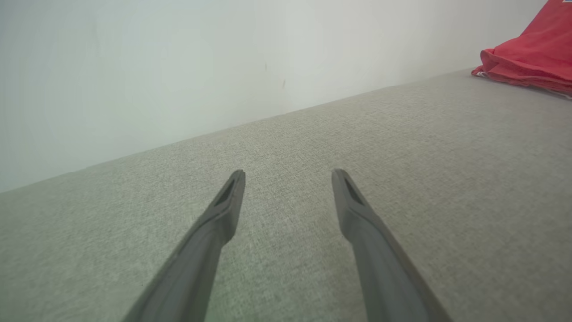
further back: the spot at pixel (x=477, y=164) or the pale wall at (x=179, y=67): the pale wall at (x=179, y=67)
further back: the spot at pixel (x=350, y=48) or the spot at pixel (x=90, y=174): the spot at pixel (x=350, y=48)
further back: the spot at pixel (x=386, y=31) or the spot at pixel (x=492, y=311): the spot at pixel (x=386, y=31)
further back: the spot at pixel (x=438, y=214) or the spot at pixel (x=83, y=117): the spot at pixel (x=83, y=117)
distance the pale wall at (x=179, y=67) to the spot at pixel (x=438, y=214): 39 cm
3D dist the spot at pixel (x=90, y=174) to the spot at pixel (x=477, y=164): 32 cm
